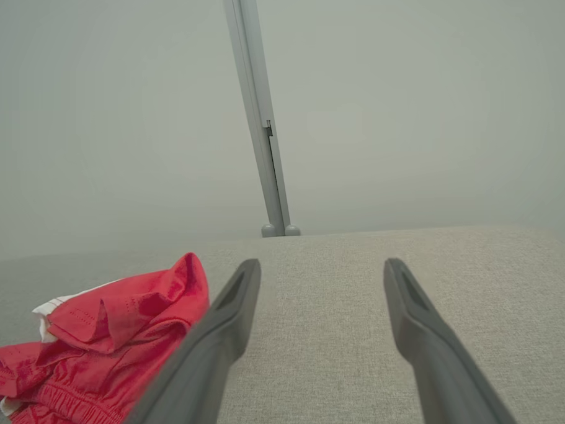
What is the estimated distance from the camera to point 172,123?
75.7cm

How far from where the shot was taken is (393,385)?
0.741 ft

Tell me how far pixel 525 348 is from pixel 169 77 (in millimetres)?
776

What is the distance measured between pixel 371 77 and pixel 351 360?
55.6cm

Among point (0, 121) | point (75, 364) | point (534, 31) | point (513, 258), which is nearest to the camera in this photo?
point (75, 364)

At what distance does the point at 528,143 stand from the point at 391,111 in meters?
0.300

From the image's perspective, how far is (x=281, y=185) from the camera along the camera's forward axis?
765 millimetres

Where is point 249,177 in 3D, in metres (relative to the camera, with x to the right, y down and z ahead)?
(-0.081, -0.085, 0.781)

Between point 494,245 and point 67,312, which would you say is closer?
point 67,312

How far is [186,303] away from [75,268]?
0.361m

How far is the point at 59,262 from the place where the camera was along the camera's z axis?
0.543m

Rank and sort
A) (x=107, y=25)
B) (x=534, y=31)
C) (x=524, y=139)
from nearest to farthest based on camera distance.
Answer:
1. (x=534, y=31)
2. (x=524, y=139)
3. (x=107, y=25)

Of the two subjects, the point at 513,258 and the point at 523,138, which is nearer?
the point at 513,258

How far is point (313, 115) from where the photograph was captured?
67.6 cm

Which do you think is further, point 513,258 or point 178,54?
point 178,54

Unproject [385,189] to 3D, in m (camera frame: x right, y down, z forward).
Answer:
(0.244, -0.054, 0.712)

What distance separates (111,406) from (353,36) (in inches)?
25.98

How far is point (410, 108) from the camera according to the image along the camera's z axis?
62.8 cm

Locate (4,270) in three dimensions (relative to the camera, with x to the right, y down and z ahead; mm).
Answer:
(-476, 101, 555)

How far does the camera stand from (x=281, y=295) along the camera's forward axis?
13.72 inches

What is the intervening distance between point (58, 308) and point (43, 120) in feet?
2.478

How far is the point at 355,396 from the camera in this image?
0.224 meters

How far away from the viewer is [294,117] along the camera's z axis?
2.251ft
